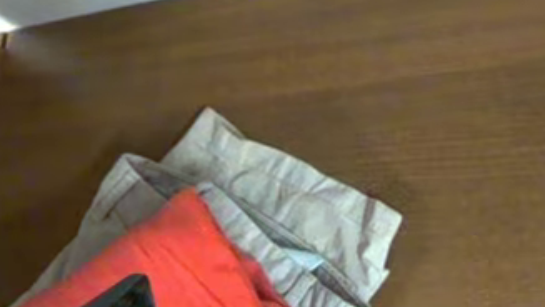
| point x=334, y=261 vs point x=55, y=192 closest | point x=334, y=261 |
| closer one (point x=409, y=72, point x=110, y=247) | point x=110, y=247 |
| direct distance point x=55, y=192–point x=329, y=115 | 32.9 centimetres |
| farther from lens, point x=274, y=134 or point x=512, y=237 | point x=274, y=134 |
